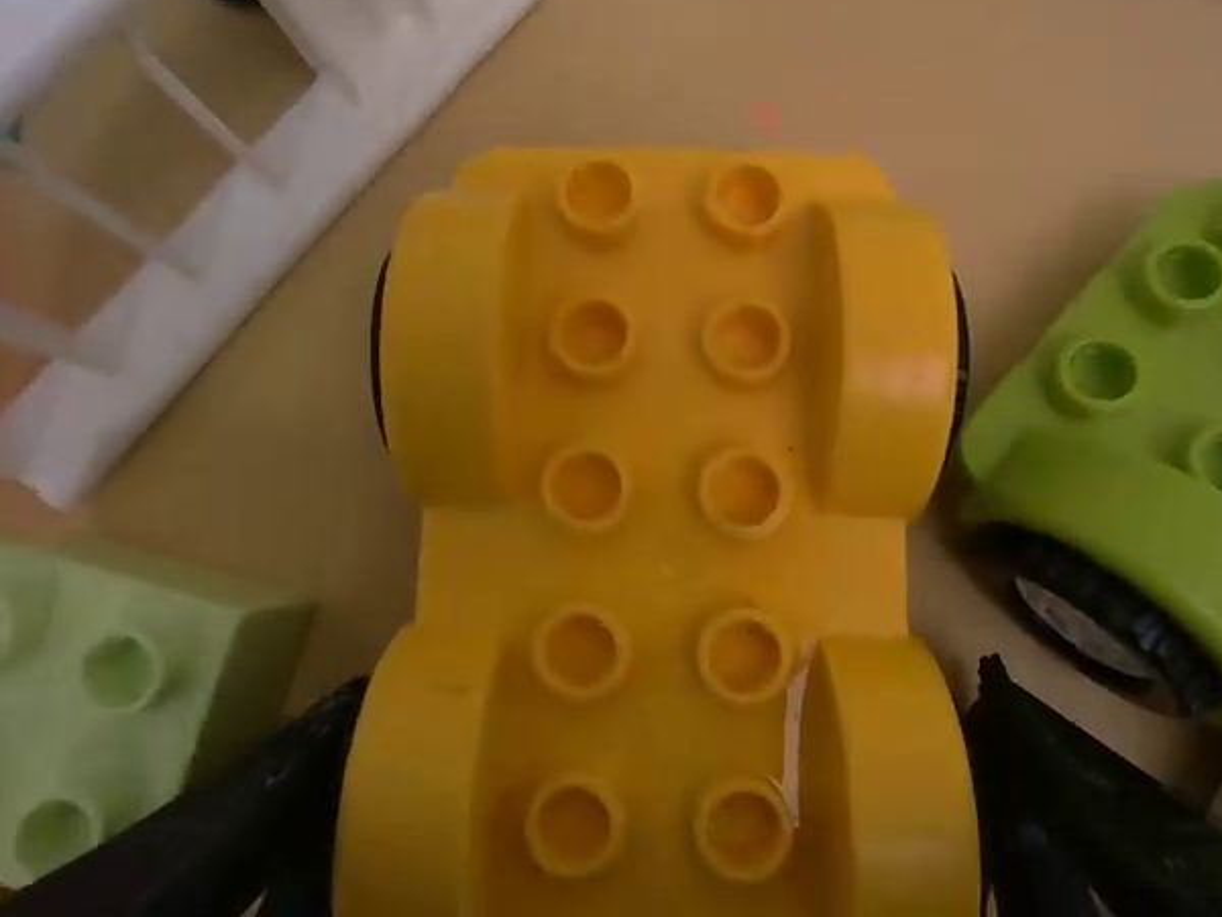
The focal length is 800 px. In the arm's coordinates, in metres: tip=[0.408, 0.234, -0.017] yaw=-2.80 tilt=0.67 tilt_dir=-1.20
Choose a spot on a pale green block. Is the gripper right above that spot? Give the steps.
Pale green block: pixel (147, 671)
Where the gripper would land: (673, 724)
Error right in the picture ~ -0.054 m
Error up in the picture ~ 0.007 m
Picture right, in the arm's axes = (cos(yaw), sin(yaw)) = (cos(-2.80), sin(-2.80)) = (-0.942, -0.335)
Picture up, in the arm's axes = (-sin(yaw), cos(yaw)) = (0.335, -0.942)
Move = error right * picture right + error up * picture up = -0.054 * (-0.942, -0.335) + 0.007 * (0.335, -0.942) = (0.053, 0.011) m
Target = tip + move = (0.408, 0.234) + (0.053, 0.011) = (0.461, 0.245) m
Distance to move = sqrt(0.053**2 + 0.011**2) = 0.054 m
Lined up (within 0.02 m)? 0.054 >= 0.02, so no
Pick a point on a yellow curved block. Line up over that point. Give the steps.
Yellow curved block: pixel (667, 367)
Where the gripper would land: (673, 724)
Error right in the picture ~ 0.000 m
Error up in the picture ~ 0.037 m
Picture right, in the arm's axes = (cos(yaw), sin(yaw)) = (cos(-2.80), sin(-2.80)) = (-0.942, -0.335)
Picture up, in the arm's axes = (-sin(yaw), cos(yaw)) = (0.335, -0.942)
Move = error right * picture right + error up * picture up = 0.000 * (-0.942, -0.335) + 0.037 * (0.335, -0.942) = (0.012, -0.035) m
Target = tip + move = (0.408, 0.234) + (0.012, -0.035) = (0.420, 0.199) m
Distance to move = sqrt(0.012**2 + (-0.035)**2) = 0.037 m
Already lined up (within 0.02 m)? 0.037 >= 0.02, so no
